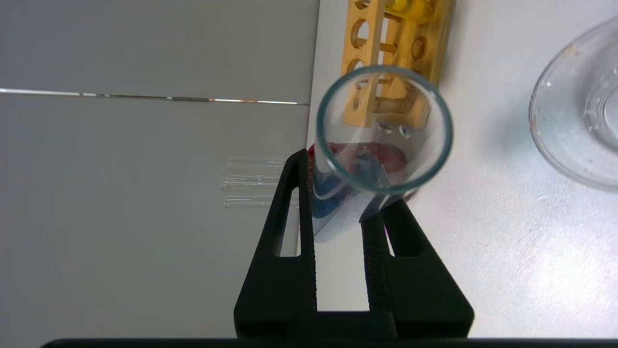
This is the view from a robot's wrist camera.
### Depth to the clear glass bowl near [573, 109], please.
approximately 203 mm

